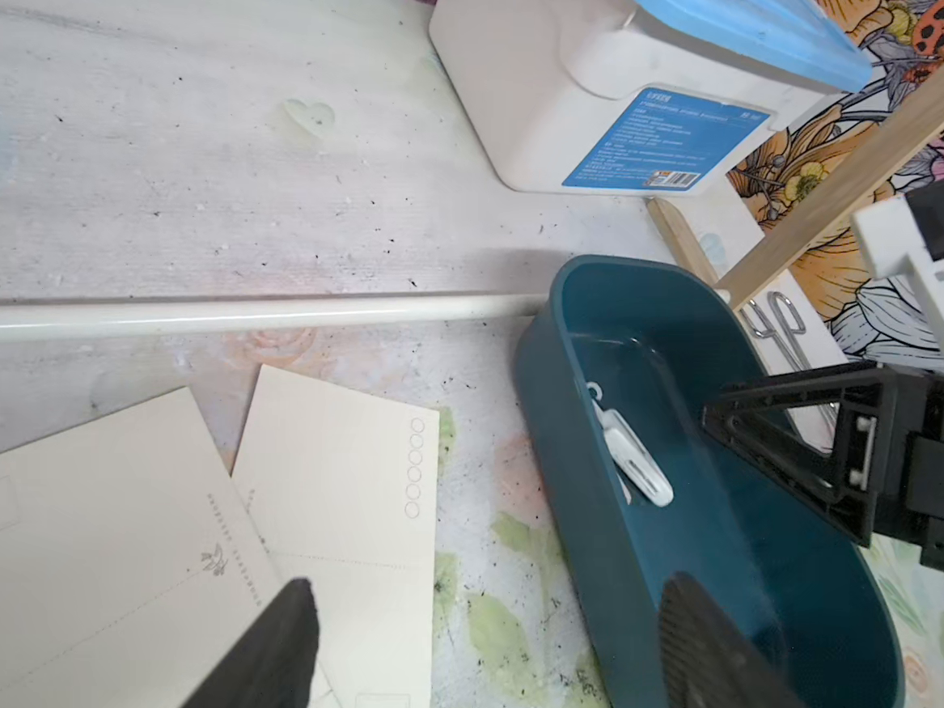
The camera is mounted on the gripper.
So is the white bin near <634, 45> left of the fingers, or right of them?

Going by the photo, right.

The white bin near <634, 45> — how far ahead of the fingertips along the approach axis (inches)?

Approx. 11.6 inches.

